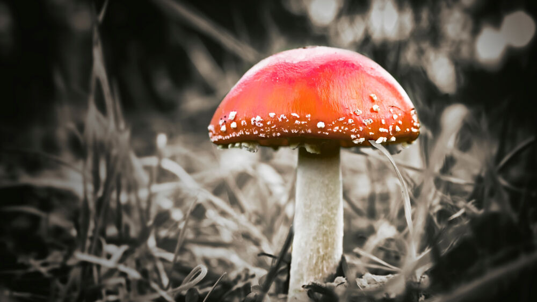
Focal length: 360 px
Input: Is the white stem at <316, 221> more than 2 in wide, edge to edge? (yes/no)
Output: No
